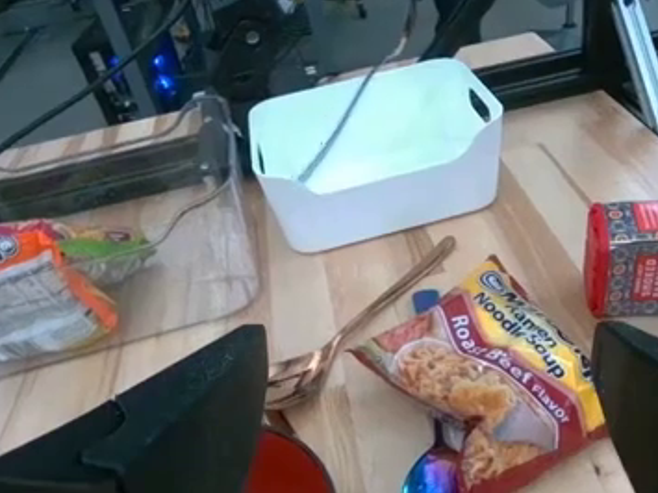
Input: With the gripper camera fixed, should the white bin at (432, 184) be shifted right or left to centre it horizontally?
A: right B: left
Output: B
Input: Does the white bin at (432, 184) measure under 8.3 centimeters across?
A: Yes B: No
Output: B
